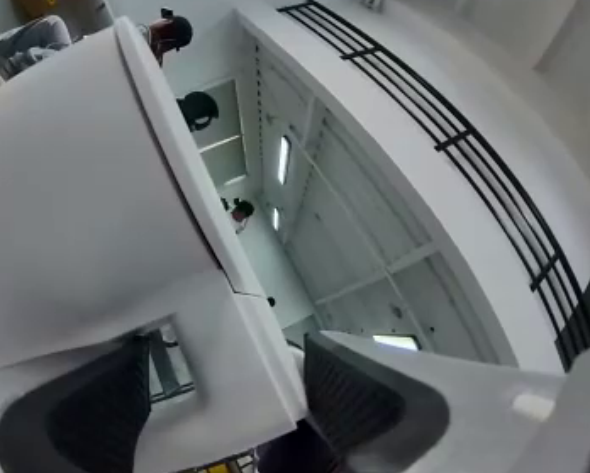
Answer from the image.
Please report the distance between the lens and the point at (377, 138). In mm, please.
The camera is 2162 mm from the point at (377, 138).

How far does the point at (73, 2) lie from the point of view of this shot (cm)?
Estimated at 126 cm.

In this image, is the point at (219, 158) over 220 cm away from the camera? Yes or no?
yes

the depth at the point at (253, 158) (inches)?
It's about 245 in away.

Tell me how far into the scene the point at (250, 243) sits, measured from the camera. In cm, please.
642 cm from the camera.

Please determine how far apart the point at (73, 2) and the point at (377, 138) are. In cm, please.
Estimated: 321 cm.

